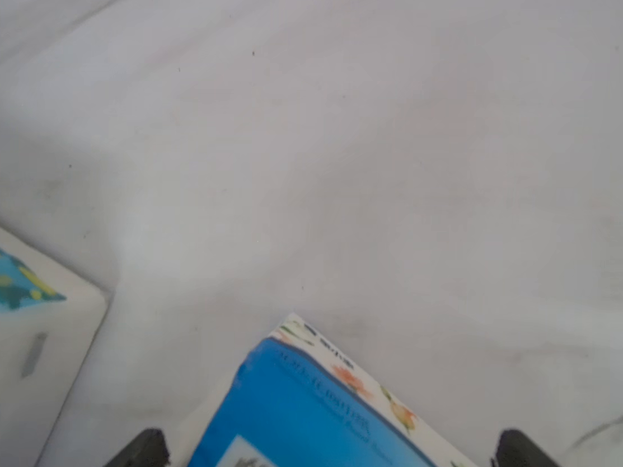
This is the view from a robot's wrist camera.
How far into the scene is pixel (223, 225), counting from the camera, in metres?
Around 0.149 m.

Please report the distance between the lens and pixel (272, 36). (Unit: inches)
Estimated at 5.7 in.

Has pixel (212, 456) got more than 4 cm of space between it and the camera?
yes

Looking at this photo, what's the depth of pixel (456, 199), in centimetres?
About 13.5 cm from the camera.

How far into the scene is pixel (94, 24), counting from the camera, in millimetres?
156 mm, roughly.

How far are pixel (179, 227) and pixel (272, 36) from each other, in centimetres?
Just about 7.8 cm.

